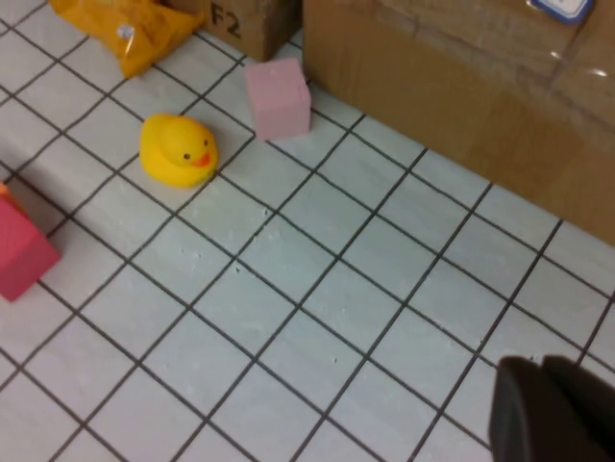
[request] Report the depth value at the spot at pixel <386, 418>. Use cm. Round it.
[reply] 31 centimeters
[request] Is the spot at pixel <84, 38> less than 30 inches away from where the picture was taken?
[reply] Yes
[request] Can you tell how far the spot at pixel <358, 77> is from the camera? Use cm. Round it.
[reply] 37 centimeters
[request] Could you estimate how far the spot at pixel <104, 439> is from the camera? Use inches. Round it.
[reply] 12 inches
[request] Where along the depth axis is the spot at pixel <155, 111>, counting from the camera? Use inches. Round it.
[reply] 15 inches
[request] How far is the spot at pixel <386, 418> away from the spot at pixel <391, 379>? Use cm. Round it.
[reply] 2 centimeters
